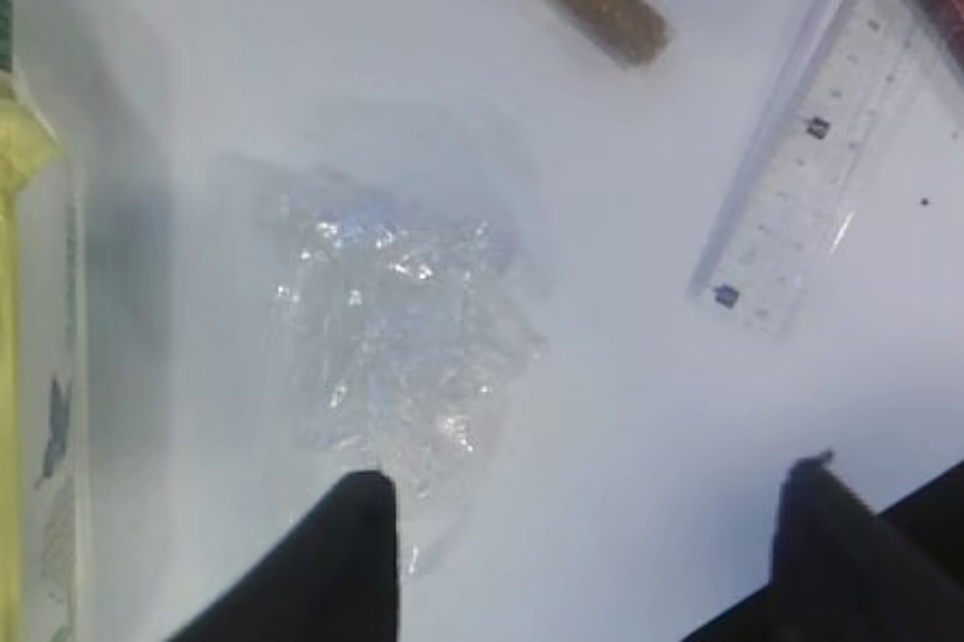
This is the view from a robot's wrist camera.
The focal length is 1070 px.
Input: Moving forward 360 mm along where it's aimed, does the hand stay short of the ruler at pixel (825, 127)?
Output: No.
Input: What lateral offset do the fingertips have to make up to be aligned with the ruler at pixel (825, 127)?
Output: 2.5 in right.
